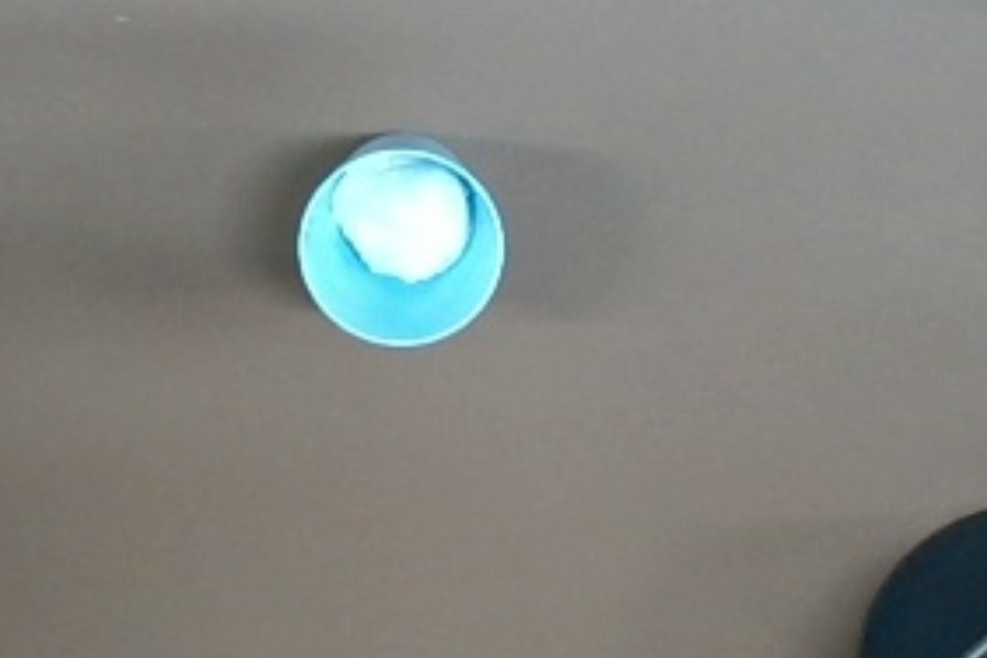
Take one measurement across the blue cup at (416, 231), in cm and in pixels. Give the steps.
Physical span ≈ 8.5 cm
Opposite edges: (331, 317), (472, 176)
Span in pixels = √((472 - 331)² + (317 - 176)²) = 199 px
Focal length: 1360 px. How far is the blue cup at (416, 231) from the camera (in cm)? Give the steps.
Depth = focal length × physical span / span in pixels = 1360 × 8.5 / 199 = 58.1 cm
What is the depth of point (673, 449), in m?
0.610
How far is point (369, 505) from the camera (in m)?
0.619
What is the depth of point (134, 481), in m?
0.617
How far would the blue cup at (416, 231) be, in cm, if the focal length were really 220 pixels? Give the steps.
Depth = focal length × physical span / span in pixels = 220 × 8.5 / 199 = 9.4 cm
